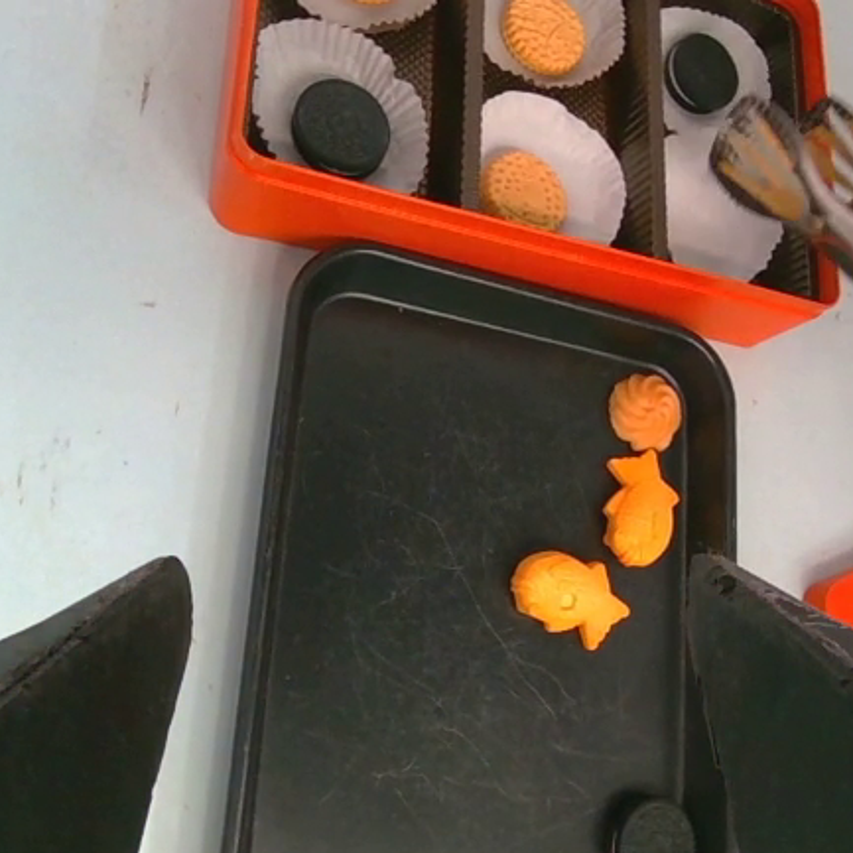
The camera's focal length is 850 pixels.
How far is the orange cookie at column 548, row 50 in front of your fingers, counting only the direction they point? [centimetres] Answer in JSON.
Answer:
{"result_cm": 38.2}
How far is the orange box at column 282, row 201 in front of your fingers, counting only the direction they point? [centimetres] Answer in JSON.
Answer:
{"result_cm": 22.6}
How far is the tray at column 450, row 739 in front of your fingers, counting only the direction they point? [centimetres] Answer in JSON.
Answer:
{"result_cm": 6.7}
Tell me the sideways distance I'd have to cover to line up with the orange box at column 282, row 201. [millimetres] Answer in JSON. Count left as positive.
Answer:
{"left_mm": 64}
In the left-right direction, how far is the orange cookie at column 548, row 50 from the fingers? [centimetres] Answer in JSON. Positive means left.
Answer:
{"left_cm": -5.8}
